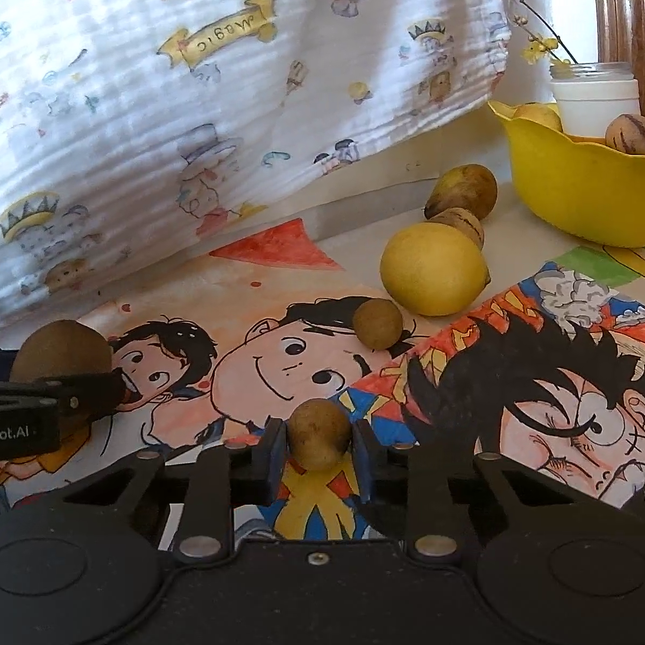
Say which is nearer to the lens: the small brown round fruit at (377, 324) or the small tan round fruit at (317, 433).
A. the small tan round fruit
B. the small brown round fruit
A
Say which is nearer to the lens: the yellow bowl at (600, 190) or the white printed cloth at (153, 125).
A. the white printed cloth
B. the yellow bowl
A
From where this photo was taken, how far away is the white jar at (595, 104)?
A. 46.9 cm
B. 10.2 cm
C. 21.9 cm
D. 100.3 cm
C
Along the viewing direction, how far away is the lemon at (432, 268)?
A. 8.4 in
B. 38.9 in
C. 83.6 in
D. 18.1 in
A
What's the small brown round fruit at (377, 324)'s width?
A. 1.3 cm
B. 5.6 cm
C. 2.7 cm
C
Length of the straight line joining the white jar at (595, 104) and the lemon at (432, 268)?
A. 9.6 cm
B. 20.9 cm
B
